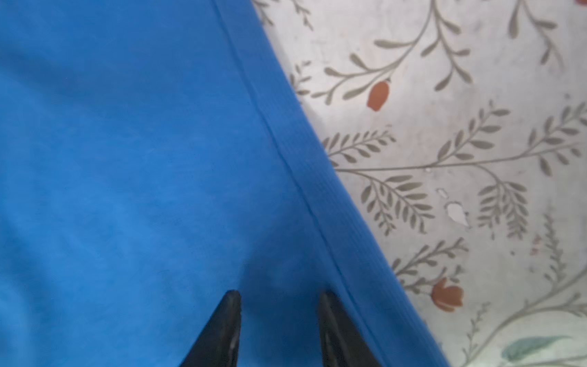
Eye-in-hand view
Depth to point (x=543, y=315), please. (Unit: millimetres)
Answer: 97 mm from the camera.
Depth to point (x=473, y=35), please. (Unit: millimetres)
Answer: 87 mm from the camera.
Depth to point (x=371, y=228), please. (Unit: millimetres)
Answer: 99 mm from the camera.
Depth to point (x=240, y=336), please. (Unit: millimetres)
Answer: 104 mm from the camera.
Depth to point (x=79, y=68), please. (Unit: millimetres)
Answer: 92 mm from the camera.
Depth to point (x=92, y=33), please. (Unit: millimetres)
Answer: 91 mm from the camera.
